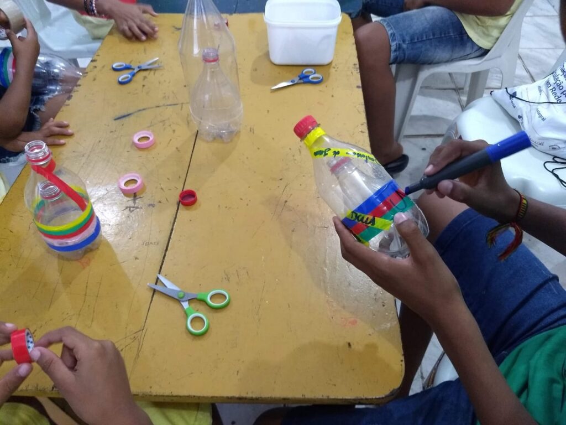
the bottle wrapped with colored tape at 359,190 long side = 20.1 cm.
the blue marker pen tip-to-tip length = 14.1 cm.
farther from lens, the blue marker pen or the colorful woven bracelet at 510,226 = The colorful woven bracelet.
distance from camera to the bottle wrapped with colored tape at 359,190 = 65.7 cm.
